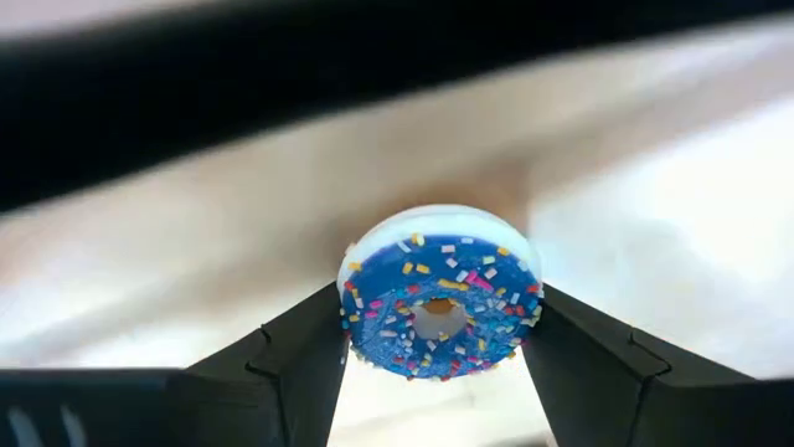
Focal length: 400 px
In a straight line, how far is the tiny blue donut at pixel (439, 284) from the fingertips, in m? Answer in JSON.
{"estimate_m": 0.025}
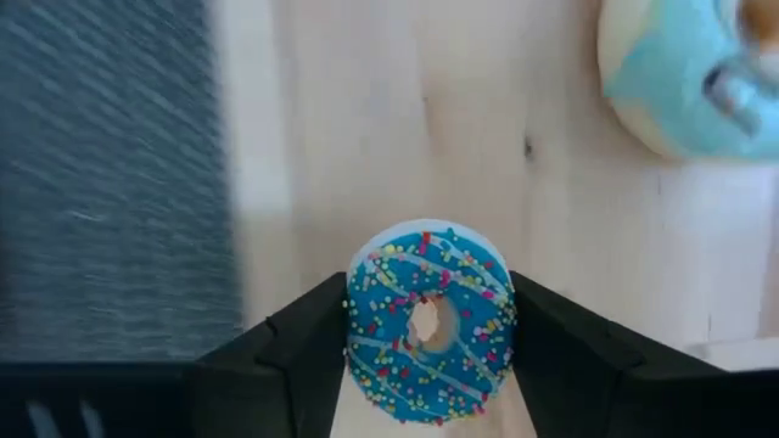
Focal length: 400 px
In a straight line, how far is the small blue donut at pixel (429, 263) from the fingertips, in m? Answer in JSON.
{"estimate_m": 0.025}
